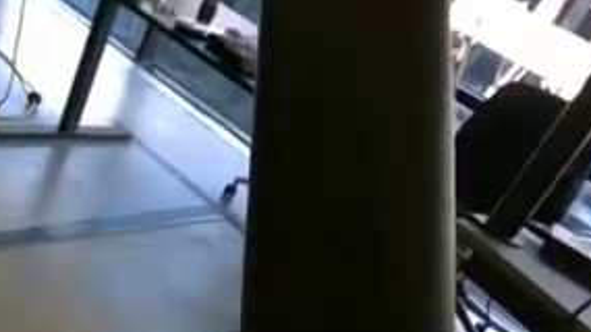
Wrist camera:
* **nearer to lens (the point at (90,152) / the point at (401,123)):** the point at (401,123)
* **nearer to lens (the point at (86,306) / the point at (88,81)):** the point at (86,306)
* **nearer to lens (the point at (195,25) / the point at (21,90)):** the point at (195,25)
* **d(the point at (195,25), the point at (90,152)):** 3.6 feet
* **estimated depth of the point at (139,303):** 7.3 feet
* **distance between the point at (86,306) and the point at (139,303):** 0.7 feet
